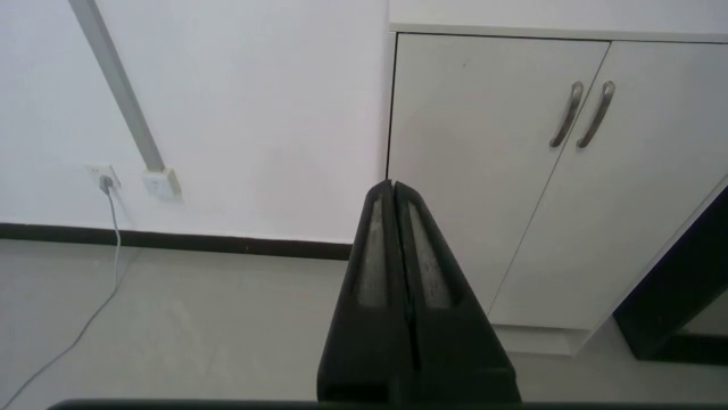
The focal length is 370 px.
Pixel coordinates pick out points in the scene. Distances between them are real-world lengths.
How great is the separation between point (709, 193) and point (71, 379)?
1268 millimetres

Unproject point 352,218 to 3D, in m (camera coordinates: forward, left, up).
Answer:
(0.965, 0.029, -0.024)

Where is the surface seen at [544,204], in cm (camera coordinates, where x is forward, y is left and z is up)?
(56.7, -27.5, 0.6)

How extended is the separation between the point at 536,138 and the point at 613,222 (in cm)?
21.8

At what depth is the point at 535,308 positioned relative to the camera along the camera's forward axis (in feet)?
2.51

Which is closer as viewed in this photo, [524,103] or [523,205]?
[524,103]

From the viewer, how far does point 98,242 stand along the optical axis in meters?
1.09

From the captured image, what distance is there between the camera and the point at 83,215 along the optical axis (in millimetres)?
1028

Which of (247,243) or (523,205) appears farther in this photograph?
(247,243)

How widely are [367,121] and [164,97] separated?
0.42m

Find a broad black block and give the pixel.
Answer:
(415, 370)

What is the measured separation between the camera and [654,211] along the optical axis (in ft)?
1.83

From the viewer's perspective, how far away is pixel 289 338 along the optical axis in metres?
0.92

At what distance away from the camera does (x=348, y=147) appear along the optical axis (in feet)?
2.73

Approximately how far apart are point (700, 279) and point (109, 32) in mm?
1207

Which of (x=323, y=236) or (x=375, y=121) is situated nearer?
(x=375, y=121)

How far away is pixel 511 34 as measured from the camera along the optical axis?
399 mm

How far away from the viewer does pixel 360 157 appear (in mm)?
847
